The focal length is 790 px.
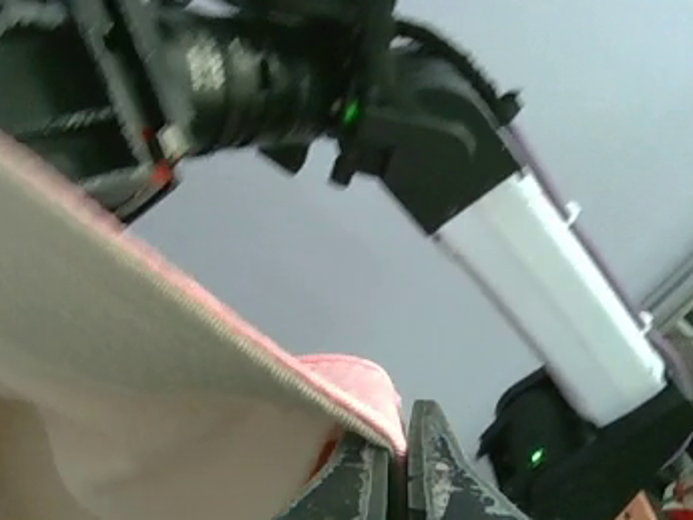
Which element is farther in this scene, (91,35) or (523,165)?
(523,165)

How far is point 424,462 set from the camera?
10.3 cm

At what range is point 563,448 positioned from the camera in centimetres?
47.3

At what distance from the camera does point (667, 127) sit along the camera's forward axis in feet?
2.534

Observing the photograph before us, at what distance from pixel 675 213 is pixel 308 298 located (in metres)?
0.409

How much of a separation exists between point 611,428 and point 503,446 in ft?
0.268

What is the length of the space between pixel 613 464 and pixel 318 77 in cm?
29.7

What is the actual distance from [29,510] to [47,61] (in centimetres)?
13.9

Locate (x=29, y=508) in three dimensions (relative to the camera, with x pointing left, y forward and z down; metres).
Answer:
(0.080, 0.200, 0.063)

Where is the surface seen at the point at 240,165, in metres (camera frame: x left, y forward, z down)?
(0.092, 0.704, -0.082)

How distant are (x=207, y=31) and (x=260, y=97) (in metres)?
0.031

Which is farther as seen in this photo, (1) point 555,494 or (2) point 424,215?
(1) point 555,494

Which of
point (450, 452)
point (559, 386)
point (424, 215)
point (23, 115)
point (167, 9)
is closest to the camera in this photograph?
point (450, 452)

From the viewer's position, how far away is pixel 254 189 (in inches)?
28.31

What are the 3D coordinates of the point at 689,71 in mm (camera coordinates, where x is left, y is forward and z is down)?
(-333, 743, -183)

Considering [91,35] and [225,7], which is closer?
[91,35]

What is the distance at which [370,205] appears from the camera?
2.471 ft

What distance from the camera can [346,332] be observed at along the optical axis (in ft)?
2.721

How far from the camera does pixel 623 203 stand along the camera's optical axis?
812 millimetres

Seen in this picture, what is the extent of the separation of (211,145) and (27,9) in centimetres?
7.6

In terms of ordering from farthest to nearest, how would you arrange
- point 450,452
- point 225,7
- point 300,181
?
point 300,181 > point 225,7 > point 450,452

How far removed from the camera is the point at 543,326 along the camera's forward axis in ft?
1.393

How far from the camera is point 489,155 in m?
0.357
